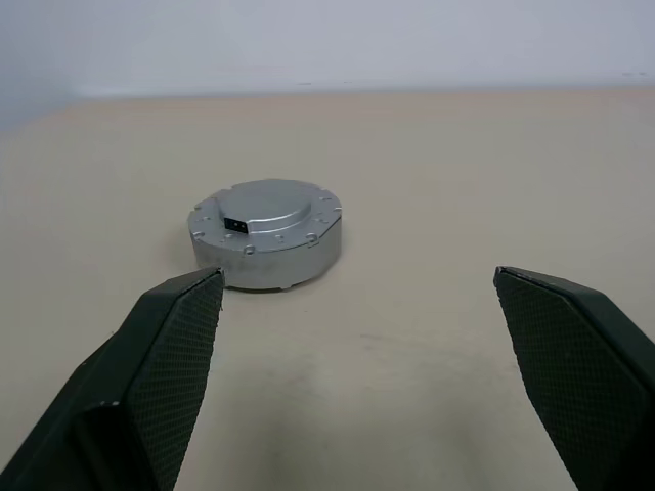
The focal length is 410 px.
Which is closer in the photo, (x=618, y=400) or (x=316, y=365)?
(x=618, y=400)

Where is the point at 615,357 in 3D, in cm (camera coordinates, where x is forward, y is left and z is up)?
(6.1, -4.5, -1.8)

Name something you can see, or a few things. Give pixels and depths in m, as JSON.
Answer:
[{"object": "lid", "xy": [267, 229], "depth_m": 0.217}]

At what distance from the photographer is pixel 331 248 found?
0.233 metres

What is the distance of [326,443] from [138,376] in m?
0.103

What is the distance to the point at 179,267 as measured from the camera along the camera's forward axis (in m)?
0.246

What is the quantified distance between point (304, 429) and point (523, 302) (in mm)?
97

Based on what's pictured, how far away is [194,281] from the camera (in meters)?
0.085

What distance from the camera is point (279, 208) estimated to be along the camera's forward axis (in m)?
0.226

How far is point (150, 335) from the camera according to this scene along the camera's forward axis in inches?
2.53

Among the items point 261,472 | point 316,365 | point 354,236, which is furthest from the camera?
point 354,236

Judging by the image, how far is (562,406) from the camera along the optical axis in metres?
0.073

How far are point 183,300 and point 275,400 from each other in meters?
0.098

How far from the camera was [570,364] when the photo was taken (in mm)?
71

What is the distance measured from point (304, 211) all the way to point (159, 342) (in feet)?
0.550

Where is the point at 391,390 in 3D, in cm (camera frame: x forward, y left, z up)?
(16.0, -2.6, -5.9)

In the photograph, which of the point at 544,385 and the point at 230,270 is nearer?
the point at 544,385

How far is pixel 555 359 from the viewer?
7.5 cm
